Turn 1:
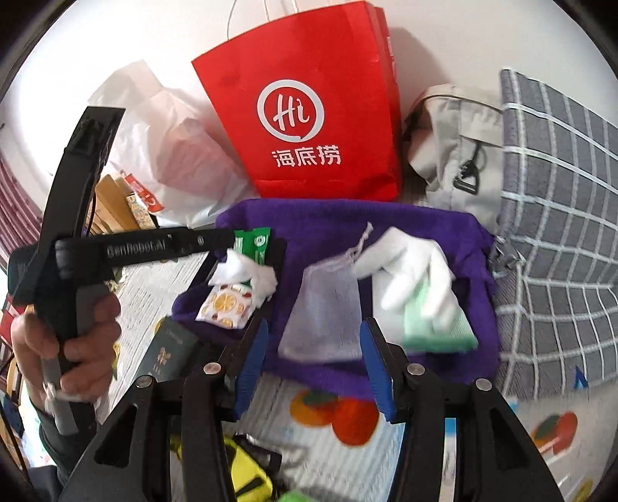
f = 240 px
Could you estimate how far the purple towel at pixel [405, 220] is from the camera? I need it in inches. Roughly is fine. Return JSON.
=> {"value_in": 11}
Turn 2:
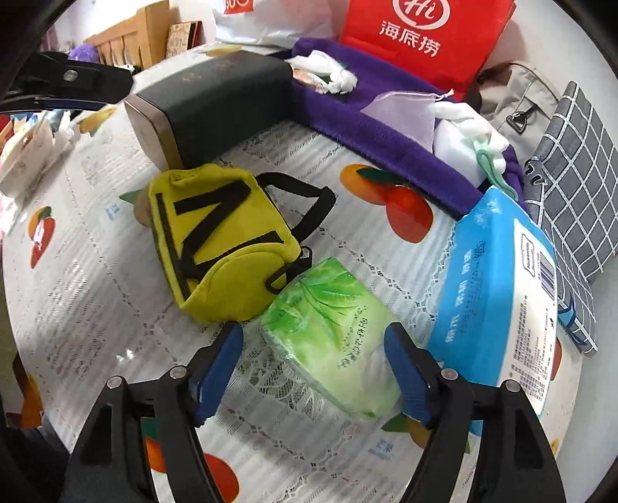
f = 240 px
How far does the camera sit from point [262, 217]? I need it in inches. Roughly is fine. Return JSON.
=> {"value_in": 5}
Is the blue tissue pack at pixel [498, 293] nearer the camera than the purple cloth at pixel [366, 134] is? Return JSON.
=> {"value": true}
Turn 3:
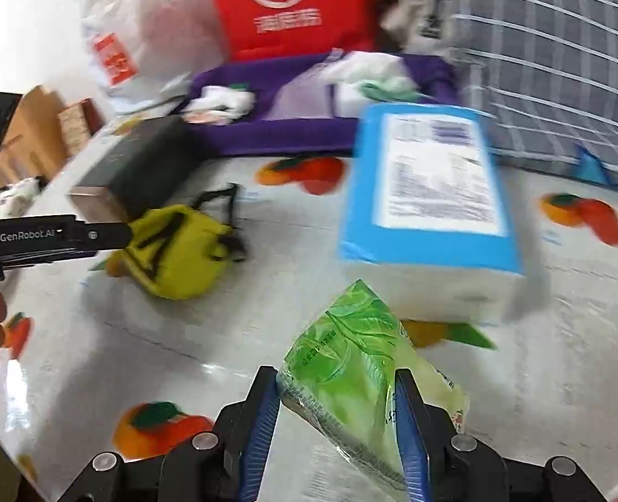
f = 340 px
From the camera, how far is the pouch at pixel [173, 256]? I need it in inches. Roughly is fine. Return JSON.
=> {"value_in": 9}
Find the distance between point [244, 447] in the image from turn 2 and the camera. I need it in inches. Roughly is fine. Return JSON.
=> {"value_in": 4}
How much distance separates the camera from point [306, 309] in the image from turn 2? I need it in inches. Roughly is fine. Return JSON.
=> {"value_in": 4}
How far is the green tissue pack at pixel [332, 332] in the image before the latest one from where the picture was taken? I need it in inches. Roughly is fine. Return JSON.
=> {"value_in": 4}
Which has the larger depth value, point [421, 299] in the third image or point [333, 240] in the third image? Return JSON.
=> {"value": "point [333, 240] in the third image"}
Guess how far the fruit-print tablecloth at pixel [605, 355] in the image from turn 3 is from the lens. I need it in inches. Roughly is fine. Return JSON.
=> {"value_in": 6}
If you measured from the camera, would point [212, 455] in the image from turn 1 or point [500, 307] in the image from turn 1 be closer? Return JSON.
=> {"value": "point [212, 455] in the image from turn 1"}
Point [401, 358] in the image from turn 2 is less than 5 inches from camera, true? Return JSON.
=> {"value": true}
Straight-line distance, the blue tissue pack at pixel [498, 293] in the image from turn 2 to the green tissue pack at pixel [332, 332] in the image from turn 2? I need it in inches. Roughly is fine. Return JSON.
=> {"value_in": 3}
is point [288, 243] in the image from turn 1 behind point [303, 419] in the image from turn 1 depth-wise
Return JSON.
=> {"value": true}
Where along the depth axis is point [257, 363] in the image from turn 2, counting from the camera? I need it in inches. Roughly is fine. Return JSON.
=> {"value_in": 5}
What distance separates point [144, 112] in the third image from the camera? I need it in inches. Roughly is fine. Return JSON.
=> {"value_in": 21}
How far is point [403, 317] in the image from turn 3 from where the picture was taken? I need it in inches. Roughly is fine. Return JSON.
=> {"value_in": 7}
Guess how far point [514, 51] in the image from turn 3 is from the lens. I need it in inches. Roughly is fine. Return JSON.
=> {"value_in": 11}
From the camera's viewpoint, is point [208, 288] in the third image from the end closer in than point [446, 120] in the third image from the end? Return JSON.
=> {"value": false}
